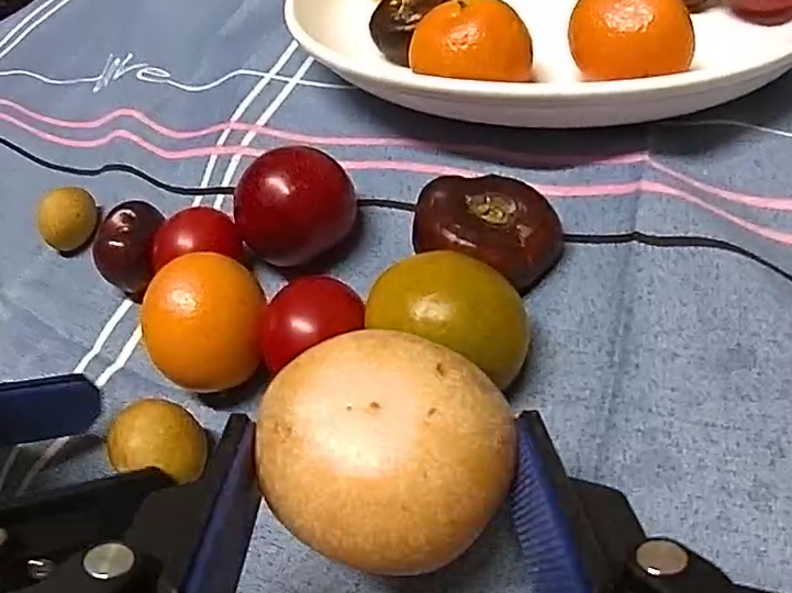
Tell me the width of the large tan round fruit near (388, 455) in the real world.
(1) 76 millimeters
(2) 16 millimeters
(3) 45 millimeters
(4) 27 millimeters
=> (3) 45 millimeters
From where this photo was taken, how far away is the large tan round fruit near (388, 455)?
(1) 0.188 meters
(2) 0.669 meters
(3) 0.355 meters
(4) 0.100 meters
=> (4) 0.100 meters
